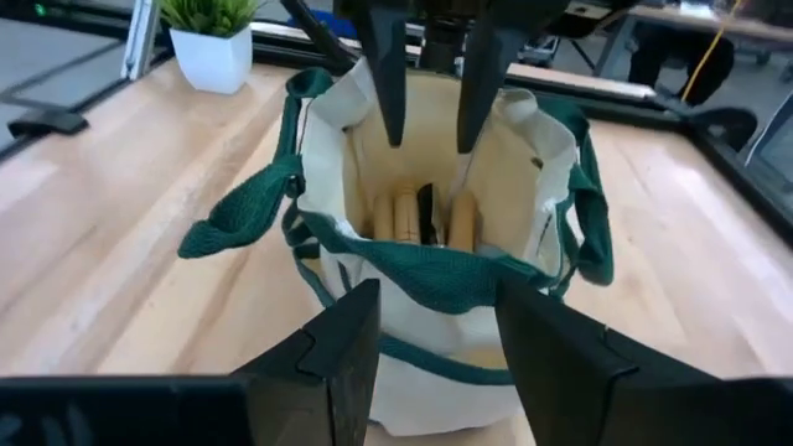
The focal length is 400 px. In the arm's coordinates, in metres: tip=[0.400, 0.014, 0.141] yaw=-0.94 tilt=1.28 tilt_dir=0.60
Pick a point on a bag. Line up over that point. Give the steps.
Bag: pixel (423, 384)
Spot straight below the gripper: (436, 294)
Error right in the picture ≈ 0.004 m
Error up in the picture ≈ 0.004 m
Picture right, in the arm's axes = (cos(yaw), sin(yaw)) = (cos(-0.94), sin(-0.94)) = (0.590, -0.808)
Picture up, in the arm's axes = (-sin(yaw), cos(yaw)) = (0.808, 0.590)
Move = error right * picture right + error up * picture up = 0.004 * (0.590, -0.808) + 0.004 * (0.808, 0.590) = (0.006, -0.001) m
Goal = tip + move = (0.400, 0.014) + (0.006, -0.001) = (0.406, 0.013) m
Length of the move = sqrt(0.006^2 + (-0.001)^2) = 0.006 m
Lined up before the move (within 0.02 m)? 0.006 < 0.02, so yes
